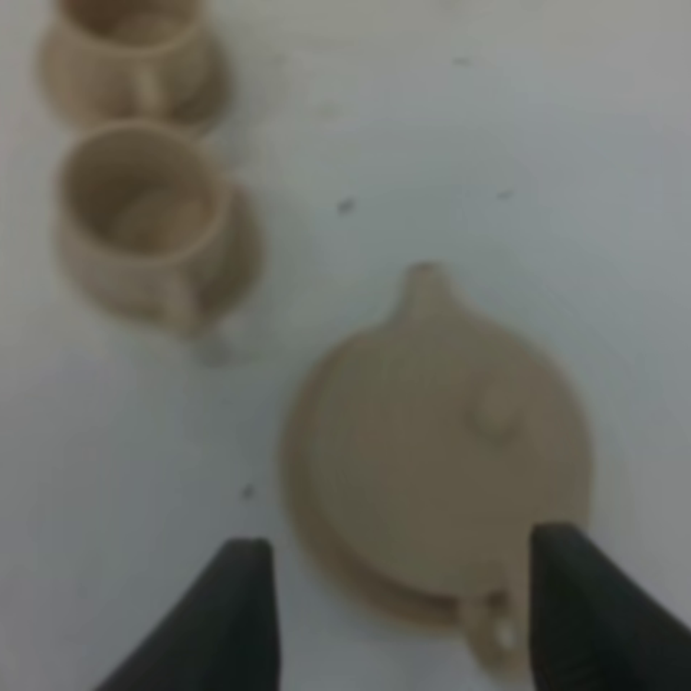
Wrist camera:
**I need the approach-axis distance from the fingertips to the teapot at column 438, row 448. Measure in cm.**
11 cm.

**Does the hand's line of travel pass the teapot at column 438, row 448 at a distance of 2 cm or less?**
no

